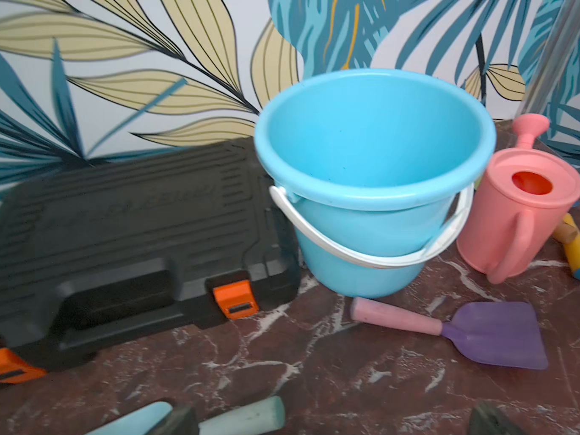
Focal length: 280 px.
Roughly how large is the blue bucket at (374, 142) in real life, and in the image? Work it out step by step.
True size ≈ 22.6 cm
Edges: (337, 71), (433, 256)
Size in the image = sqrt((433 - 337)^2 + (256 - 71)^2) = 208 px
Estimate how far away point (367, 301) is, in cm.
32.2
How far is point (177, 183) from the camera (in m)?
0.39
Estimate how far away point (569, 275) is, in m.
0.37
